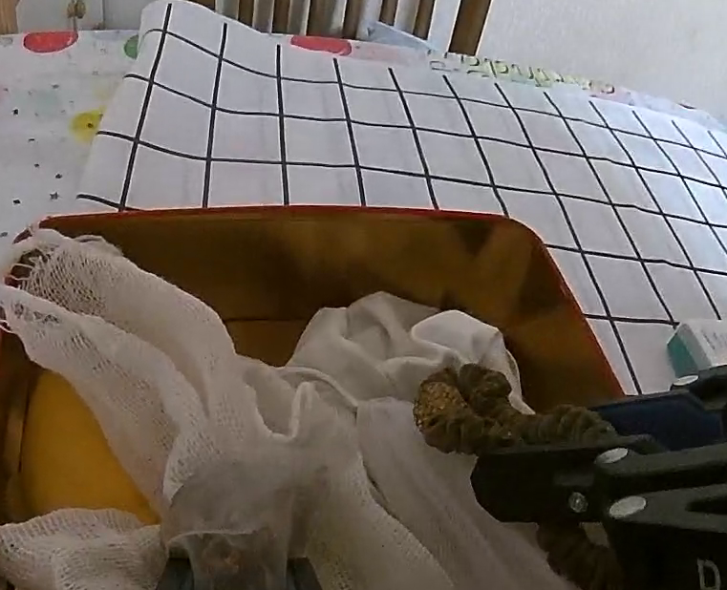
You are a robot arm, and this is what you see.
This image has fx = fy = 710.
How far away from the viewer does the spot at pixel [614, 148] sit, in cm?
Maybe 45.5 cm.

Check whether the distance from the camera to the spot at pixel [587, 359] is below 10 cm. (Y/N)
N

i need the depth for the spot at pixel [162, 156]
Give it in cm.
Looks like 34.6 cm.

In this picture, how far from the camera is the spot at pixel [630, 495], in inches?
Looks like 5.0 in.

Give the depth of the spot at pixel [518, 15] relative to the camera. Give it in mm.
Approximately 1170 mm.

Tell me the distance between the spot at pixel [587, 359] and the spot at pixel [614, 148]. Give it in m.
It's about 0.281 m.

